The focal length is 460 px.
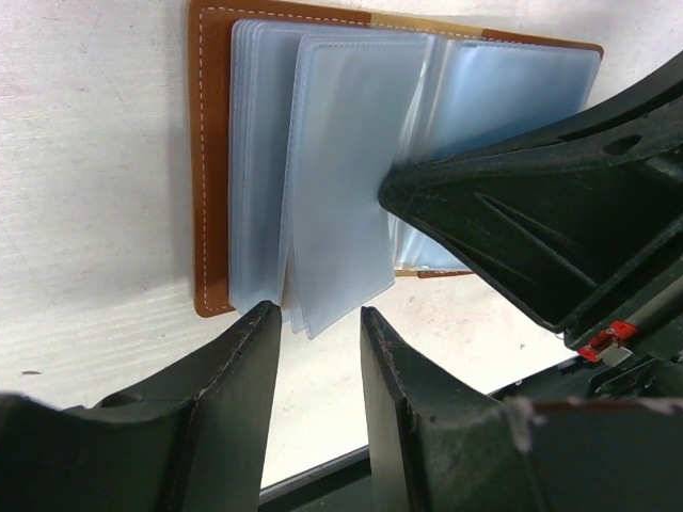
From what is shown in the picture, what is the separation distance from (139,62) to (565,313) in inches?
6.07

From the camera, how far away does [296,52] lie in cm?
13.4

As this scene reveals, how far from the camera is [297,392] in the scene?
226 millimetres

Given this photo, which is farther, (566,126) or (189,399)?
(566,126)

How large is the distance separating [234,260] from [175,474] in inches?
4.32

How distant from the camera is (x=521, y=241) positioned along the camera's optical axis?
6.30 inches

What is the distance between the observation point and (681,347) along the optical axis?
139 mm

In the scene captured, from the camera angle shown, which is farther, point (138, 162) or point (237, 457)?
point (138, 162)

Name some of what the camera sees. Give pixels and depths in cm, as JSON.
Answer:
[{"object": "card holder", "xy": [210, 160], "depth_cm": 14.6}, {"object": "tan-gold strip", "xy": [429, 22], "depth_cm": 16.1}]

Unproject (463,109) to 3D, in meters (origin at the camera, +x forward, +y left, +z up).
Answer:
(0.171, -0.045, 0.054)

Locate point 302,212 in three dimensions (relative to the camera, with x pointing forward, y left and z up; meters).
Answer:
(0.153, 0.013, 0.014)

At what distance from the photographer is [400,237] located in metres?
0.197

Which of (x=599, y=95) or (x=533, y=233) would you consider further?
(x=599, y=95)

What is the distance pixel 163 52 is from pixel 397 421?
117 mm

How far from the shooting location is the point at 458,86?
0.542ft

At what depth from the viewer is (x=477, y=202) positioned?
0.160m

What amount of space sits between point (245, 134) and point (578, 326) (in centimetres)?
12.5

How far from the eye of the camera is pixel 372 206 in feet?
0.579
